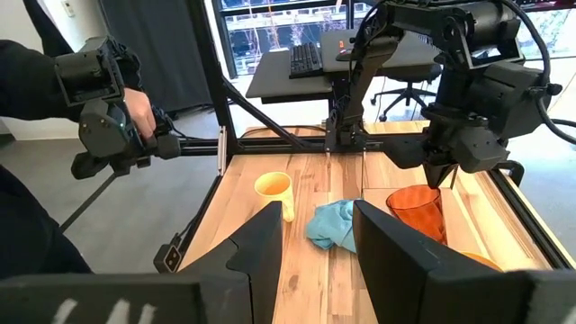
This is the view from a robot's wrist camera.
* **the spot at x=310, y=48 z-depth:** 154cm
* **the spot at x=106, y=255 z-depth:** 178cm
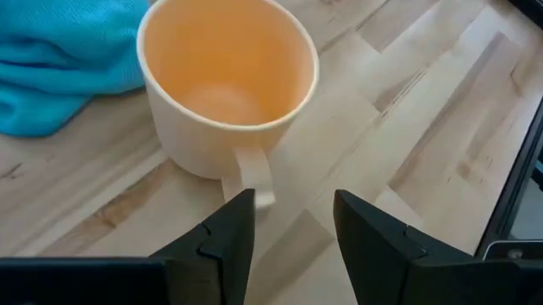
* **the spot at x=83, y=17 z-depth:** 17cm
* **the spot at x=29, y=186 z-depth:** 17cm
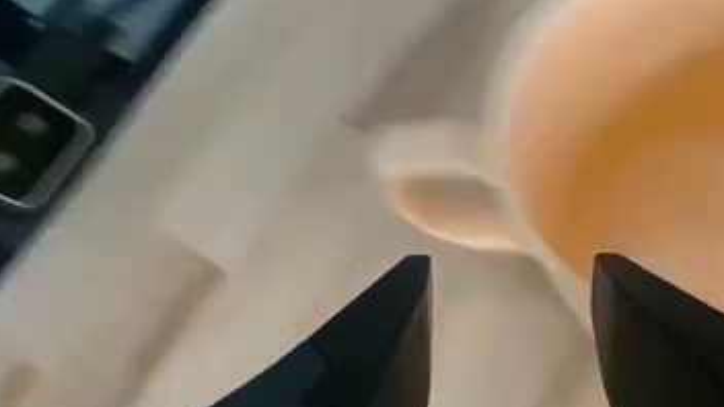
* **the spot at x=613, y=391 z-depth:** 9cm
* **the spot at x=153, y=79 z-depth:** 31cm
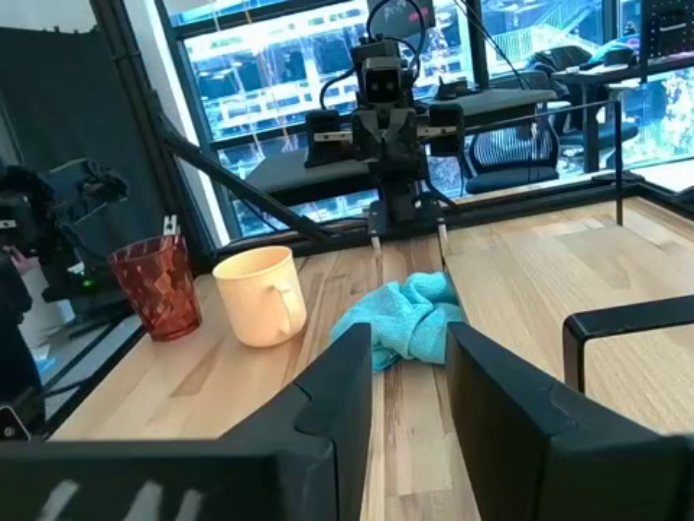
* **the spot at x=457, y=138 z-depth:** 58cm
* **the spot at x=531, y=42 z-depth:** 332cm
